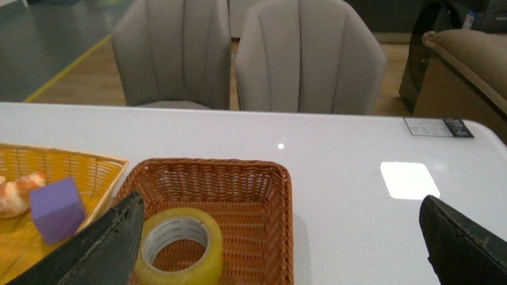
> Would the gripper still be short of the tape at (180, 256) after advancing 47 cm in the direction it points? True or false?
False
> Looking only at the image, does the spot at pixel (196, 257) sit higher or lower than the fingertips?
Lower
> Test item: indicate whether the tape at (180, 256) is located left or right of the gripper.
left
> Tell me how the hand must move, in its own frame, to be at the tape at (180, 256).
Left: 11.2 cm / down: 31.7 cm / forward: 23.7 cm
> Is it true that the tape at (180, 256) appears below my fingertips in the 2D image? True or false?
True
